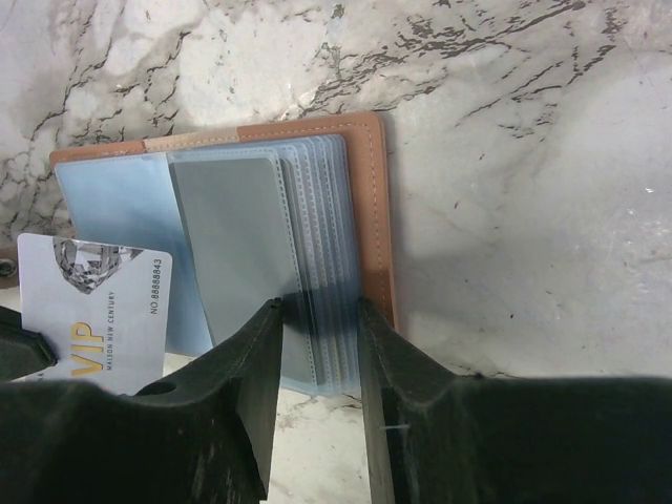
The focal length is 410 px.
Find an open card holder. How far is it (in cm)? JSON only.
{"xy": [370, 210], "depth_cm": 13.9}
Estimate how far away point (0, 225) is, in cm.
25.5
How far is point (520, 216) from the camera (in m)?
0.126
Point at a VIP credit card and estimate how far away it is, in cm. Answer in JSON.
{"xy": [96, 316], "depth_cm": 16.9}
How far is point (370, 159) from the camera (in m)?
0.133
